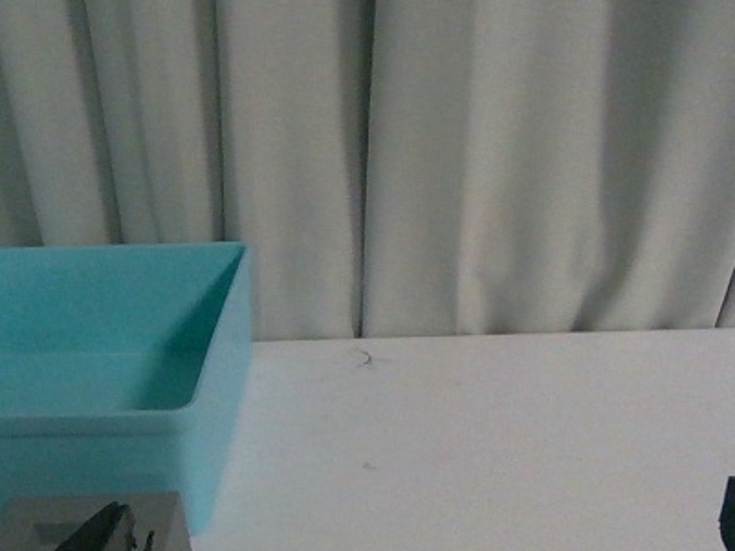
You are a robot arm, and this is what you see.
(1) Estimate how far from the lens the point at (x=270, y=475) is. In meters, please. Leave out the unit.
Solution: 0.505
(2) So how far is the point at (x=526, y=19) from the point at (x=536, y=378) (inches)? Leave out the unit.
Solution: 11.0
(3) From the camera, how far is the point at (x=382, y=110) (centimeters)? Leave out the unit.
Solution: 56.2
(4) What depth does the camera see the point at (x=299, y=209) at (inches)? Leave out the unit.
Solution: 23.9
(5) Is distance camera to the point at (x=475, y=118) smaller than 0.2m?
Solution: no
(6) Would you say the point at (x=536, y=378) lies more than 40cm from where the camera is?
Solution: yes
